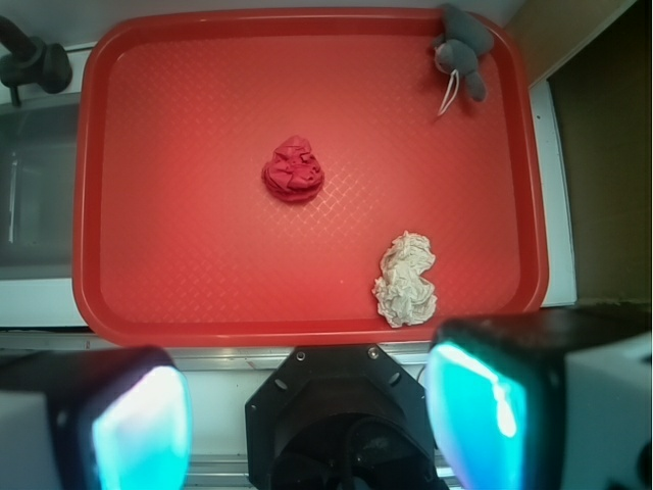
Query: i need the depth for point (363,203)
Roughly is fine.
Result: From where the picture was taken, point (363,203) is about 301 mm away.
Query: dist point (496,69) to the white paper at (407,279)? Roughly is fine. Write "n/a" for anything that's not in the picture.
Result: The direct distance between point (496,69) and the white paper at (407,279) works out to 227 mm.
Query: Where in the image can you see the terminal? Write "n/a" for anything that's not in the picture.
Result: n/a
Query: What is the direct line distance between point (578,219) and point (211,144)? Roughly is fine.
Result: The actual distance between point (578,219) and point (211,144) is close to 346 mm.
